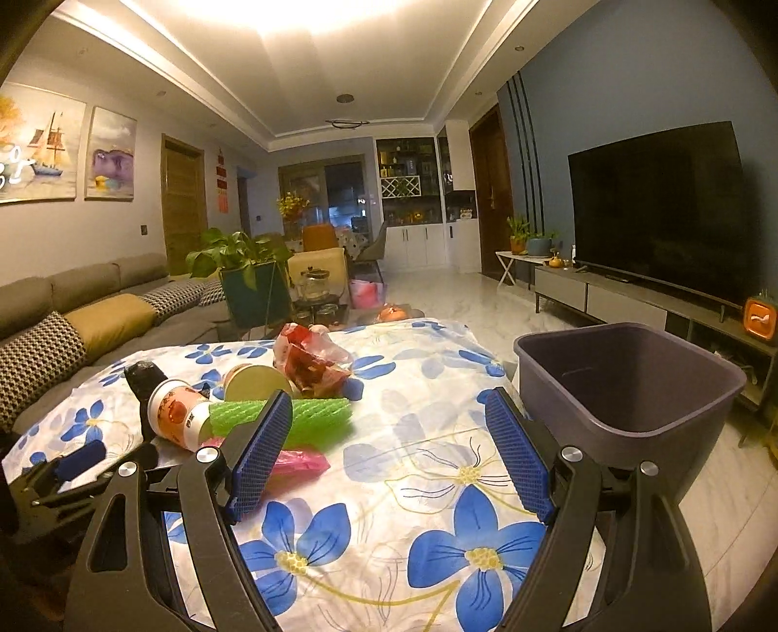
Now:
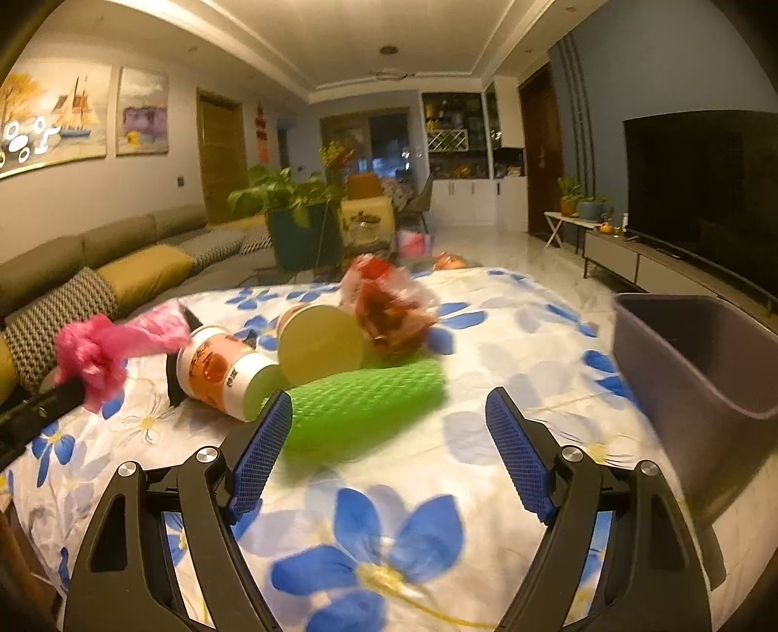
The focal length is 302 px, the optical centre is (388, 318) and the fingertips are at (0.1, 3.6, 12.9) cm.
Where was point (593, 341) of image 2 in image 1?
[497, 380]
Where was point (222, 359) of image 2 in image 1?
[182, 405]
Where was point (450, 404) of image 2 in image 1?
[351, 438]
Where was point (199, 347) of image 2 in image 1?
[164, 396]
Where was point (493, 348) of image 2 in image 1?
[394, 394]
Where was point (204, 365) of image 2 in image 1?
[169, 410]
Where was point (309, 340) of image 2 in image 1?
[248, 393]
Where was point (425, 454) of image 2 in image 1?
[329, 475]
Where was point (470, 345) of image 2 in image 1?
[376, 392]
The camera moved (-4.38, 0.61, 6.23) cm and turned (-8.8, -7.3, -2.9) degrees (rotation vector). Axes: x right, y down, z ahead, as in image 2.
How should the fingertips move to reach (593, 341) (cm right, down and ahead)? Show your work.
Same point in image 1: (497, 380)
Lens distortion: too large to triangulate
Depth by eye ≈ 24.8 cm
Right of the camera ≈ 20.4 cm
Down from the camera ≈ 2.3 cm
Offset = (right, down, depth) − fingertips = (20.4, 2.3, 24.8) − (0.1, 3.6, 12.9) = (20.3, -1.3, 11.9) cm
Between the fingers? no
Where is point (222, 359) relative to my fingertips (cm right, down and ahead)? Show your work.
Same point in image 1: (182, 405)
Lens distortion: too large to triangulate
Depth by eye ≈ 20.1 cm
Right of the camera ≈ -12.5 cm
Down from the camera ≈ 3.0 cm
Offset = (right, down, depth) − fingertips = (-12.5, 3.0, 20.1) − (0.1, 3.6, 12.9) = (-12.6, -0.6, 7.2) cm
Between the fingers? no
